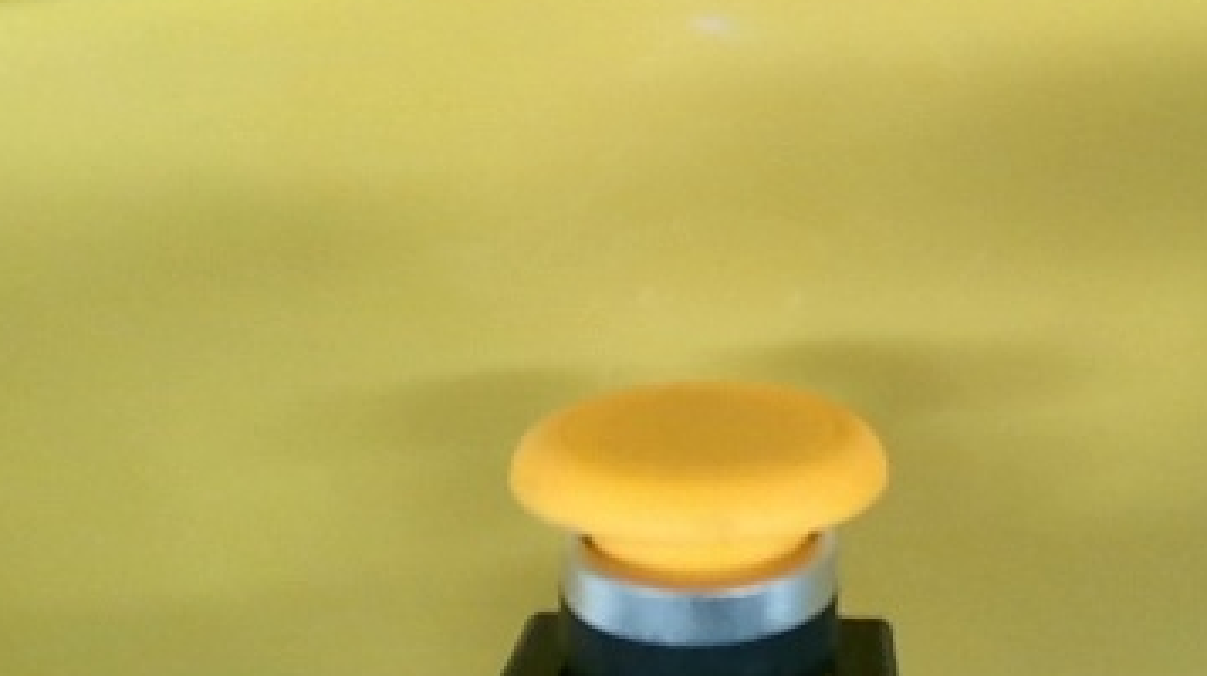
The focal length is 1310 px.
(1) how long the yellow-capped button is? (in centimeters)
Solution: 3.7
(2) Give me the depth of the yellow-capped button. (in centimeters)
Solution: 12.8
